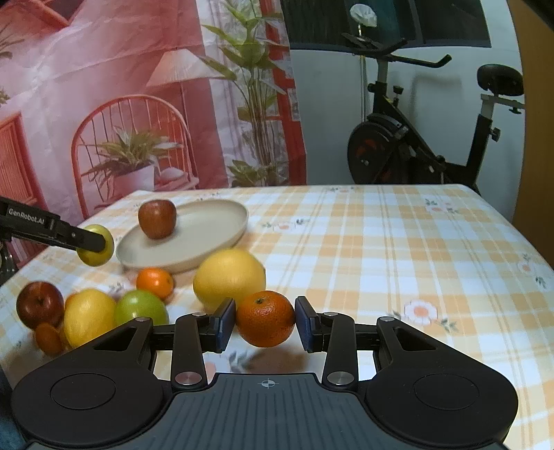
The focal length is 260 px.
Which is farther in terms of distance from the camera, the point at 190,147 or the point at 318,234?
the point at 190,147

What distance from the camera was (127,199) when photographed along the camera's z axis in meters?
0.67

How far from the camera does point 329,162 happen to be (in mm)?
1558

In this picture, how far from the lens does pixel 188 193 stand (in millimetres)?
604

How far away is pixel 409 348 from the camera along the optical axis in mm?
73

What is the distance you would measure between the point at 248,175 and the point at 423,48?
3.939ft

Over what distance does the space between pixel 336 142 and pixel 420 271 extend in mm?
1469

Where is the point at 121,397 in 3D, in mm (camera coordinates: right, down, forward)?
(-32, 35, 44)

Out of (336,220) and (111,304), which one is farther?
(336,220)

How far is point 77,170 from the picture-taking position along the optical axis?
629 mm

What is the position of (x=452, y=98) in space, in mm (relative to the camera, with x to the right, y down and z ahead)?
(943, -722, 895)

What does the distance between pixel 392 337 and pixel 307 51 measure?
1.64m

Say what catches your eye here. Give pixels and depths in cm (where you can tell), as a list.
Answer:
- small orange (265, 323): 13.4 cm
- green apple (140, 312)
- big lemon (229, 279): 19.7 cm

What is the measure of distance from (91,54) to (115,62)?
0.309ft

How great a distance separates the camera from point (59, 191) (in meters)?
0.61

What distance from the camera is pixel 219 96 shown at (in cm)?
81.3

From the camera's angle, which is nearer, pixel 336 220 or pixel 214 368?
pixel 214 368

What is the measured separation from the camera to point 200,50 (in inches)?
27.57
